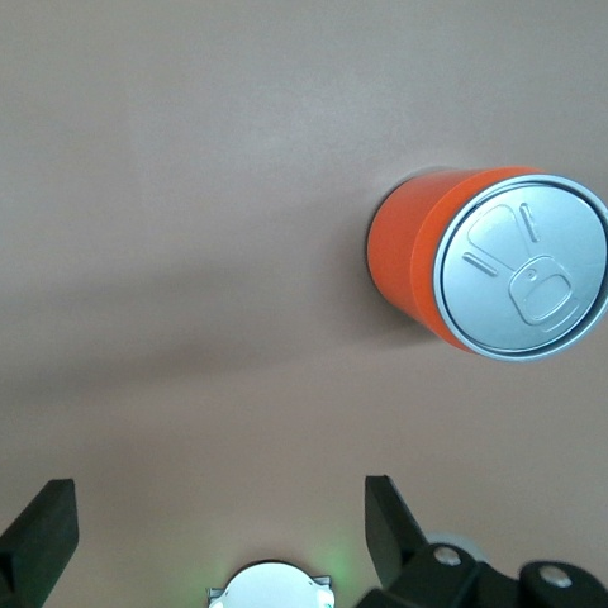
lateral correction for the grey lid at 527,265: right
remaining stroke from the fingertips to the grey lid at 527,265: 11 in
